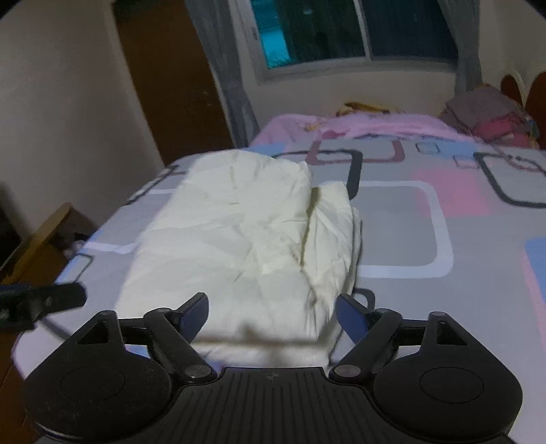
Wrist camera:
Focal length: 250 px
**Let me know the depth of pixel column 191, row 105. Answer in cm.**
Around 190.4 centimeters

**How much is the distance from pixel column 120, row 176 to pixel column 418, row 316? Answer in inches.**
Around 95.8 inches

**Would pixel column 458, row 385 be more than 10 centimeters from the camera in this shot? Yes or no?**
No

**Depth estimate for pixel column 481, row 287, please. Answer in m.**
Around 0.240 meters

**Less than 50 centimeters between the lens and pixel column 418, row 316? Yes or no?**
Yes

